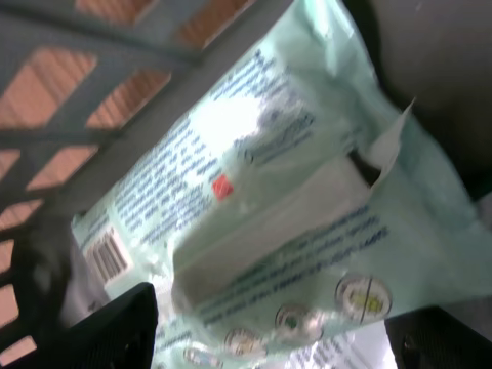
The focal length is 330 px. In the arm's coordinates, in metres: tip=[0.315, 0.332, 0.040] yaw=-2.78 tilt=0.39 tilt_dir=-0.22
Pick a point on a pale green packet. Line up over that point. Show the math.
Pale green packet: at (408, 255)
Spot straight below the gripper: (265, 302)
Gap right in the picture ≈ 0.035 m
Gap up in the picture ≈ 0.022 m
Picture right, in the arm's axes = (cos(yaw), sin(yaw)) = (cos(-2.78), sin(-2.78)) = (-0.935, -0.354)
Picture up, in the arm's axes = (-sin(yaw), cos(yaw)) = (0.354, -0.935)
Move = gap right · picture right + gap up · picture up = 0.035 · (-0.935, -0.354) + 0.022 · (0.354, -0.935) = (-0.025, -0.033) m
Goal = tip + move = (0.315, 0.332) + (-0.025, -0.033) = (0.290, 0.299) m
Length of the move = √((-0.025)² + (-0.033)²) = 0.041 m
Lined up to begin with (within 0.02 m)? 0.041 ≥ 0.02, so no
